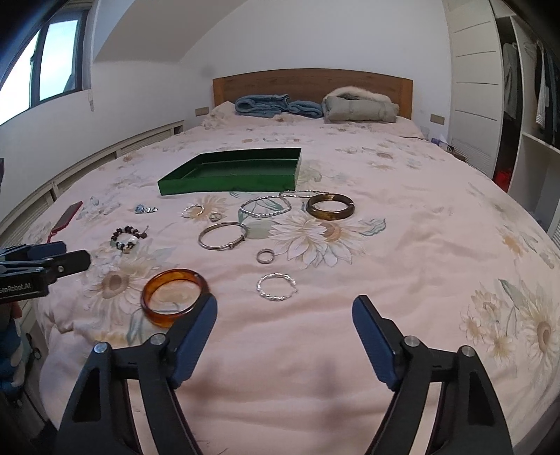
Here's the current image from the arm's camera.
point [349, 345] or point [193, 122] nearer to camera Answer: Point [349, 345]
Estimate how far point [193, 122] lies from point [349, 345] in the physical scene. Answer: 247.1 centimeters
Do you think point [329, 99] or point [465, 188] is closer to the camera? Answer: Point [465, 188]
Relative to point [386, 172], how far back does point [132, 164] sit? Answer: 26.5 centimeters
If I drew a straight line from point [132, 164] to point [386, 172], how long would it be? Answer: 96.7 centimeters
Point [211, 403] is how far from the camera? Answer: 11.7 centimeters
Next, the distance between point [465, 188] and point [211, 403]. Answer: 66.1 centimeters
